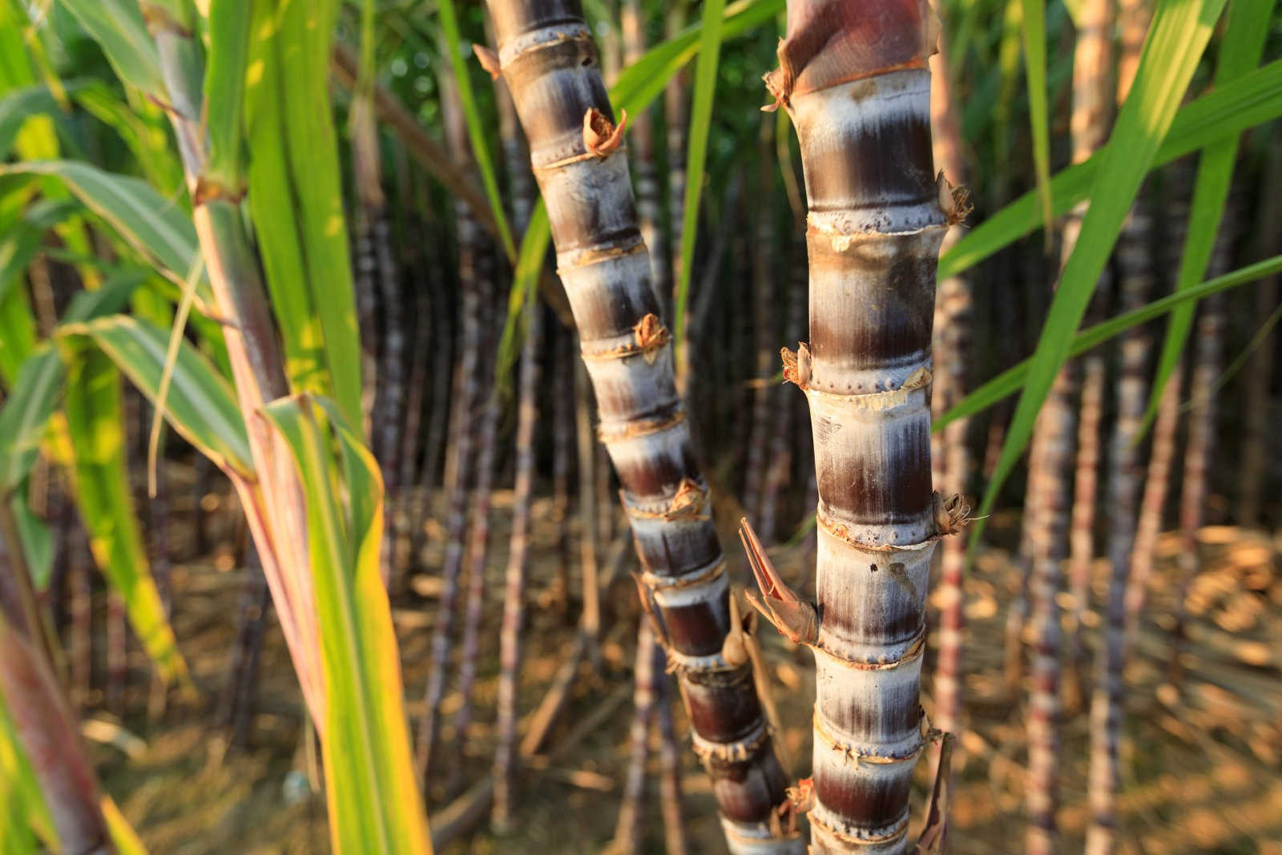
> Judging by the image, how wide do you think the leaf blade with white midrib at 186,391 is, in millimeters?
44 millimeters
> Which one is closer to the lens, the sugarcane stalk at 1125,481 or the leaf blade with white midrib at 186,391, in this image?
the leaf blade with white midrib
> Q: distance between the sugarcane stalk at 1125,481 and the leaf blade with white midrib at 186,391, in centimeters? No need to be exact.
93 centimeters
